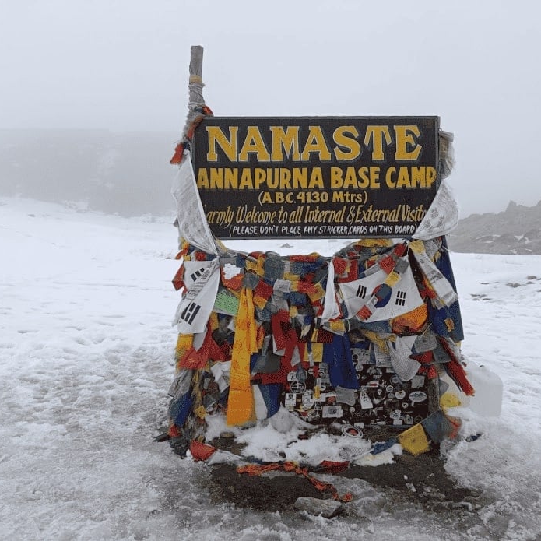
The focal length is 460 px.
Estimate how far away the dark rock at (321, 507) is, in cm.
343.8
